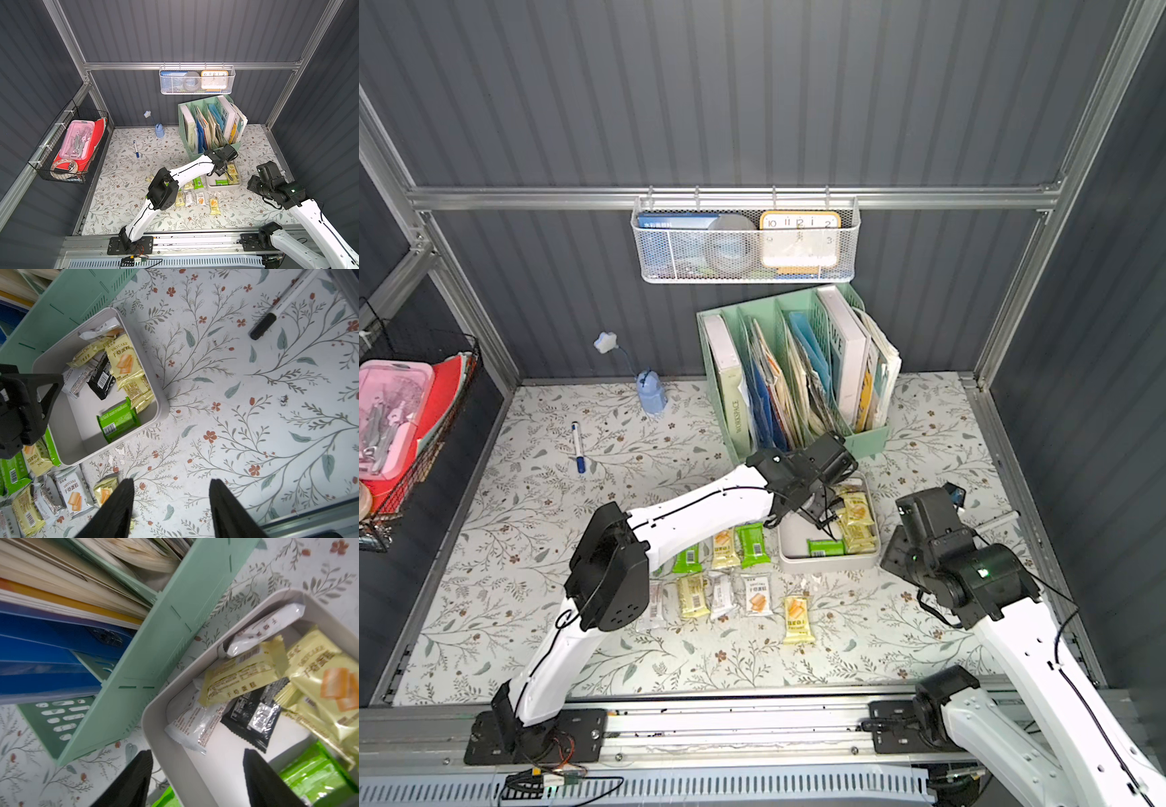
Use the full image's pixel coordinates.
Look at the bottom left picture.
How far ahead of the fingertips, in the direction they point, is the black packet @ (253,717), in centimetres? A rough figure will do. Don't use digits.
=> Six centimetres
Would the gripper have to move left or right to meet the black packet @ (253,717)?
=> Right
